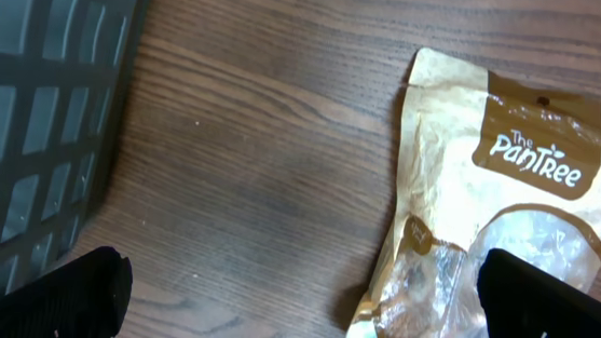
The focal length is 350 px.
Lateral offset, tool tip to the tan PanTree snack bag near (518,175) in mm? Right by 128 mm.
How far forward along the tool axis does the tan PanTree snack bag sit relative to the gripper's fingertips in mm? 98 mm.
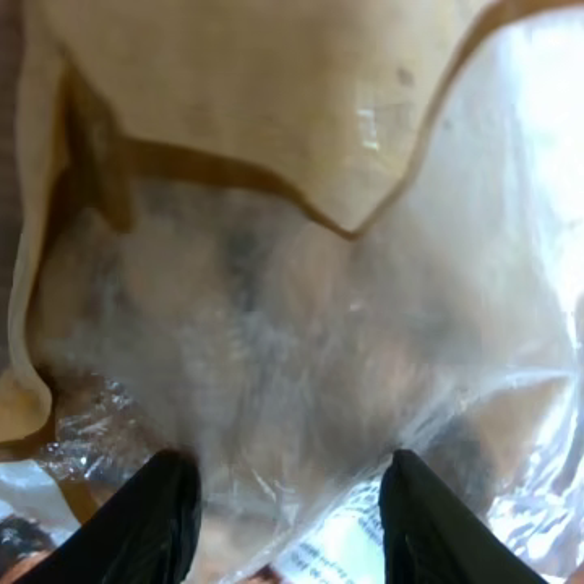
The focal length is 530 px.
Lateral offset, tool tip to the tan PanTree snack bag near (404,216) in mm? Right by 27 mm.
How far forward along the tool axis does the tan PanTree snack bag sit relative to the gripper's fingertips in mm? 30 mm.
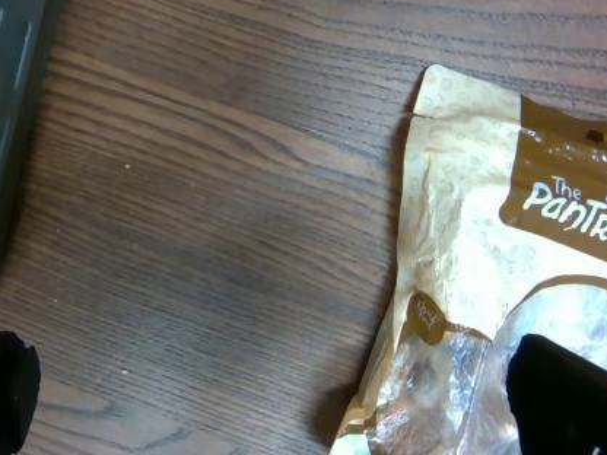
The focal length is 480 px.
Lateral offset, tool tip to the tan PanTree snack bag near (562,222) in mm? Right by 127 mm.
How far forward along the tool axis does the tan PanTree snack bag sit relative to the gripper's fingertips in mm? 98 mm.
